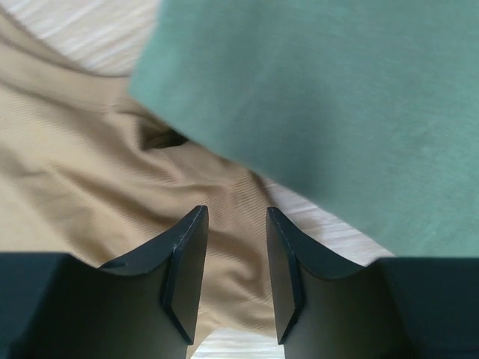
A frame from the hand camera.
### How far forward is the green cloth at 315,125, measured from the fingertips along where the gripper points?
3.8 centimeters

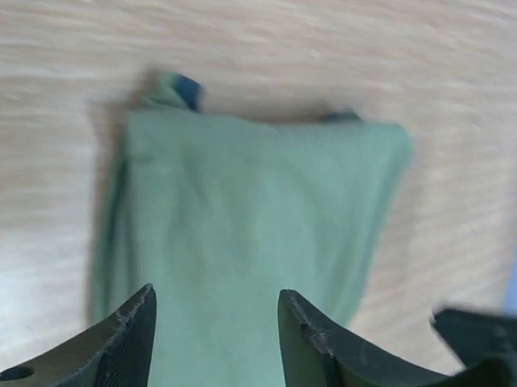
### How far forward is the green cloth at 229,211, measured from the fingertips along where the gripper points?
8.1 centimeters

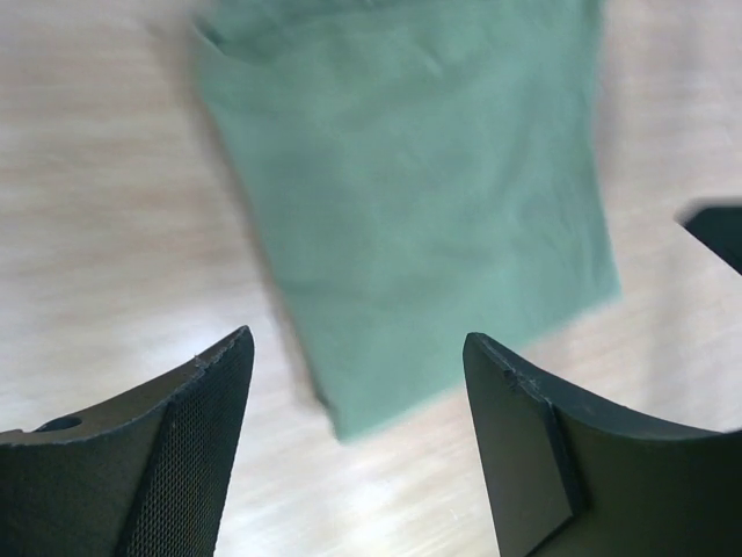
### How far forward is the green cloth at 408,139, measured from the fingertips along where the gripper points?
12.7 centimeters

